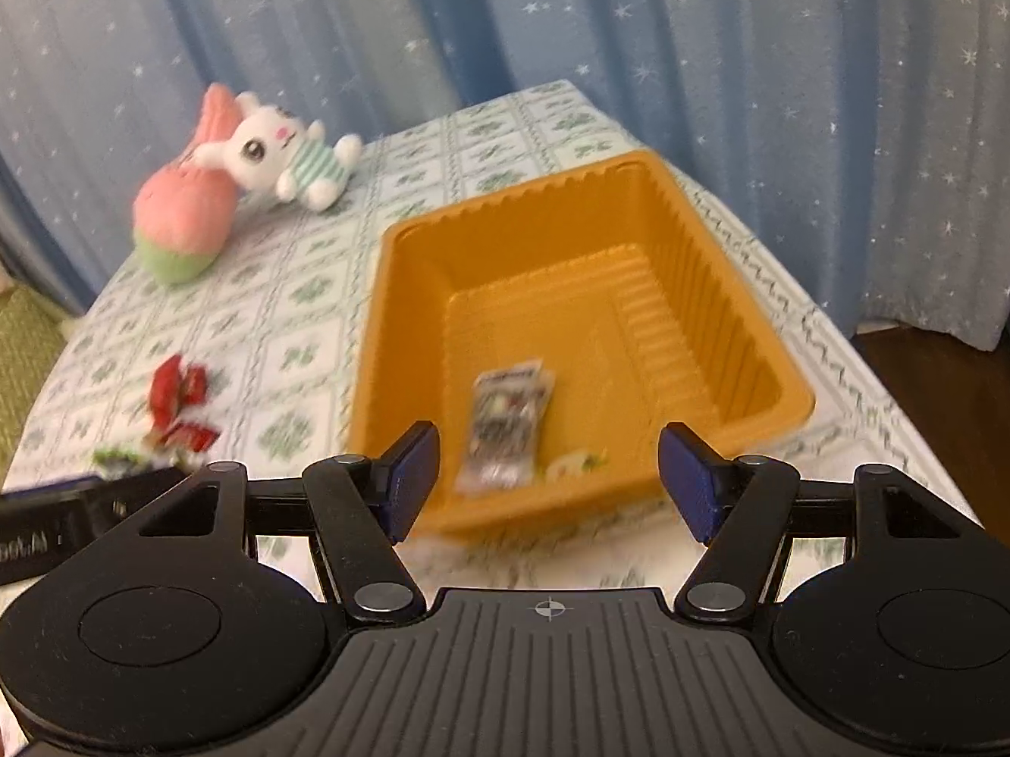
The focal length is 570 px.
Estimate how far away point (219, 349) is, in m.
0.473
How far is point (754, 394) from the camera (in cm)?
25.1
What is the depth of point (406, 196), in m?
0.606
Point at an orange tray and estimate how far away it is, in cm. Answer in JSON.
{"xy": [594, 270], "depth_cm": 42.6}
